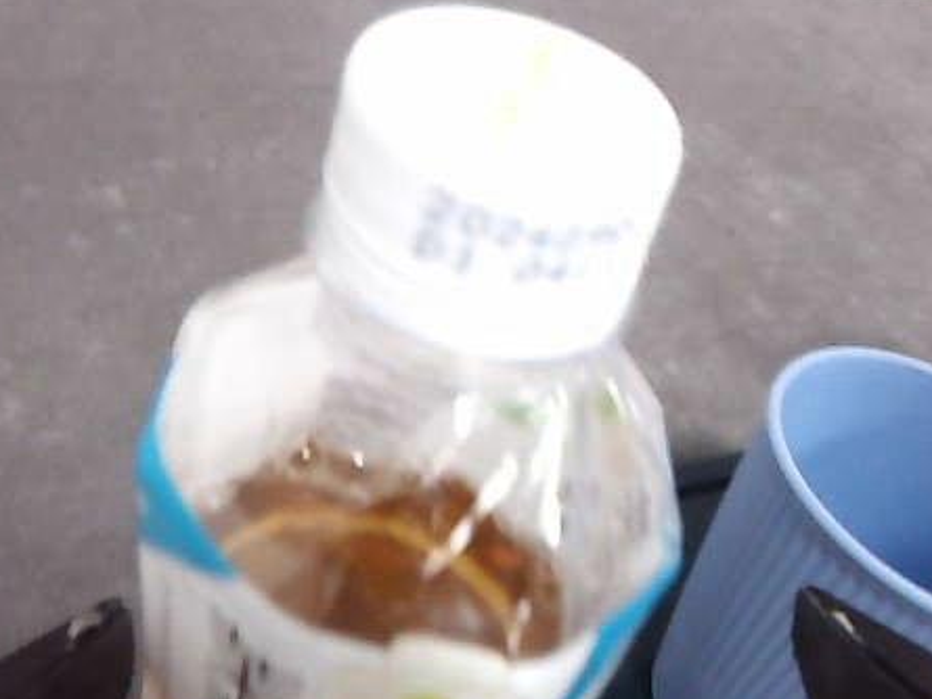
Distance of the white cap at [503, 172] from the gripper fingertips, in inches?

roughly 3 inches

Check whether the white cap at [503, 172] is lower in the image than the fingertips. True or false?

false

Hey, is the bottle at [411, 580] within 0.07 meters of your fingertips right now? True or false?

true

